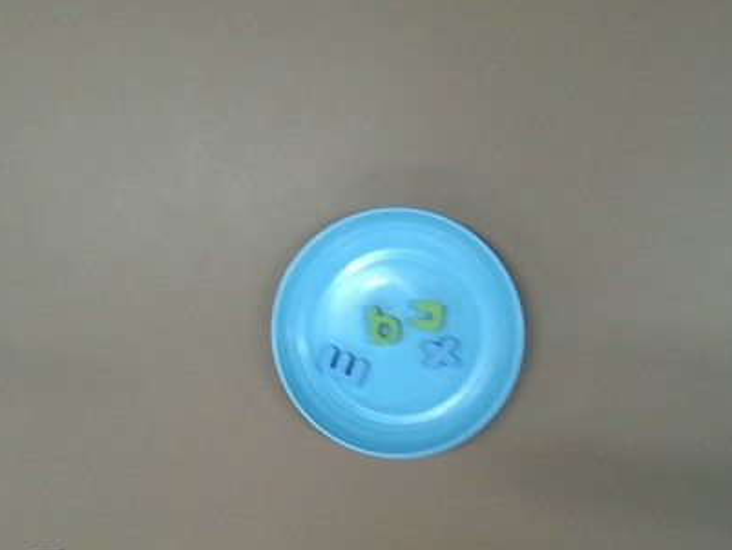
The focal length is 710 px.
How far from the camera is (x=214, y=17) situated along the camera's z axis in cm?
60.2

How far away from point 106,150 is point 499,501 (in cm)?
44.9

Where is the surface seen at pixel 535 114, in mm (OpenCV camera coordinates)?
(132, -125, 574)

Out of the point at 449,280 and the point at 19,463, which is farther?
the point at 19,463

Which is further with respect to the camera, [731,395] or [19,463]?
[19,463]

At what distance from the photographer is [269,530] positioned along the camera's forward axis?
1.969 ft

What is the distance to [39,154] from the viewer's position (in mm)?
622

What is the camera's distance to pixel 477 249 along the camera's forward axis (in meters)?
0.560

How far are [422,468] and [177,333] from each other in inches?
9.45

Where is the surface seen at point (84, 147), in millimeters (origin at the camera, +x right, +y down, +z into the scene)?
(-248, -112, 616)

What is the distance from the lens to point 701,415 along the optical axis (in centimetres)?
56.0

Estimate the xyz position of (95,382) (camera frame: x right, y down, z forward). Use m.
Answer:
(-0.243, 0.097, 0.618)

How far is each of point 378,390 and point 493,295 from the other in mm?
121

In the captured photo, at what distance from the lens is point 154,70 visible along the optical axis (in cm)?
60.9

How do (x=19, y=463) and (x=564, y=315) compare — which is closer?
(x=564, y=315)

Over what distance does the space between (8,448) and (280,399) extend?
26.7cm

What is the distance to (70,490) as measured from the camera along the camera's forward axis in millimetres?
621

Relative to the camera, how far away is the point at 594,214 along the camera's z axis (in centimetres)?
56.9

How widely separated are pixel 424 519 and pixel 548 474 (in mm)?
109

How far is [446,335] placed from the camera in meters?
0.577

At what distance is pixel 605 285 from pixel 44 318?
48.3cm
